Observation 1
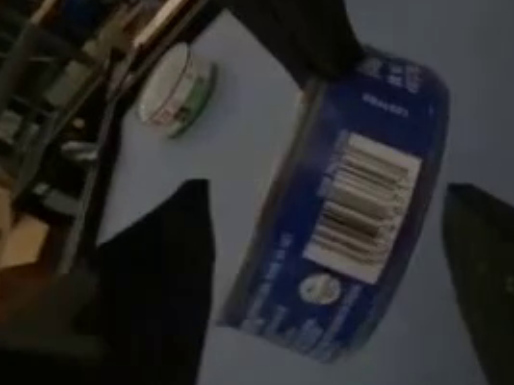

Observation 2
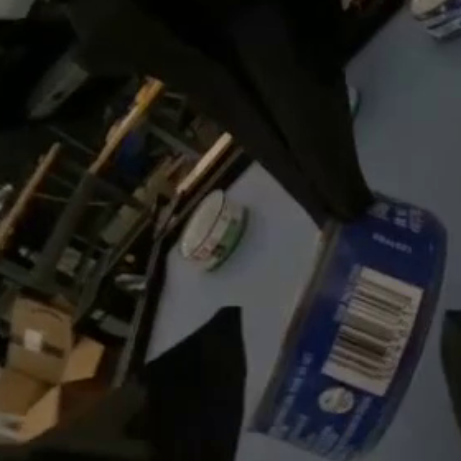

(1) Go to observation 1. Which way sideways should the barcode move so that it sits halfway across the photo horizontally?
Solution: left
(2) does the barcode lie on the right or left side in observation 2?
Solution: right
